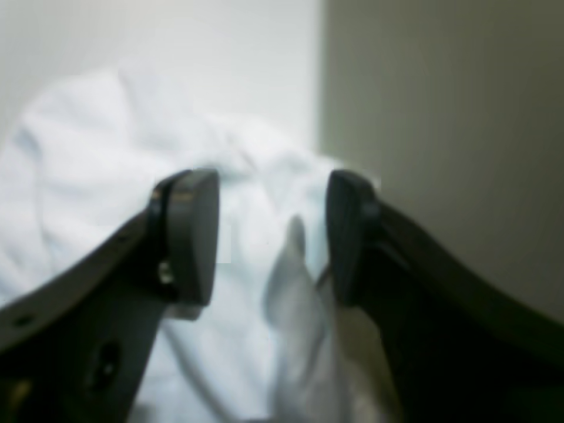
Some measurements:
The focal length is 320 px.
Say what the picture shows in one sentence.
The picture shows two dark gripper fingers at a rumpled white cloth, in front of a plain background that is light on one side and dark on the other.
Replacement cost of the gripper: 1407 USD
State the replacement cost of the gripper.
1407 USD
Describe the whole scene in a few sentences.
A crumpled piece of white fabric fills much of the lower left and centre of a blurry close-up view. Two dark gripper fingers reach in from the bottom, one on each side, with part of the fabric between them. Behind the fabric, the background is pale on the left and dark greyish on the right.
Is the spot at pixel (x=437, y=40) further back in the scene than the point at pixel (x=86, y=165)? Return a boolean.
True
